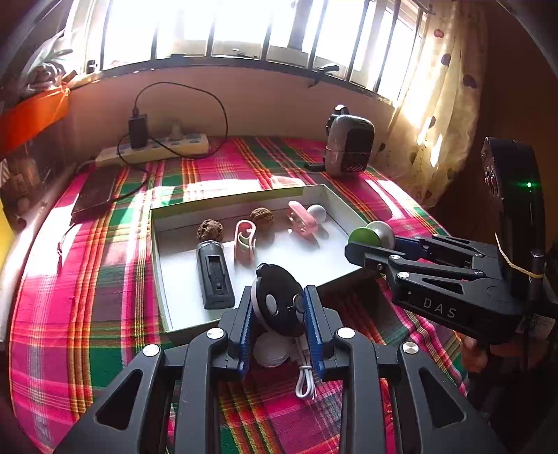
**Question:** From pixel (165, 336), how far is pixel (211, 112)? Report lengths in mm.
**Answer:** My estimate is 511 mm.

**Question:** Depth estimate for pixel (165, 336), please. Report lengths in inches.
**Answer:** The camera is 5.8 in from pixel (165, 336).

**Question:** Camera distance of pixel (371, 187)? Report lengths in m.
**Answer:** 0.439 m.

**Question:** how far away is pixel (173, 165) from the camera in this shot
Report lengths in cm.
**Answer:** Depth: 35.5 cm.

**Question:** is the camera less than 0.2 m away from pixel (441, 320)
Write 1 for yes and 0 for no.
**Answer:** 1

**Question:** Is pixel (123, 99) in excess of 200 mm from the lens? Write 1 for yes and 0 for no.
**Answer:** 1

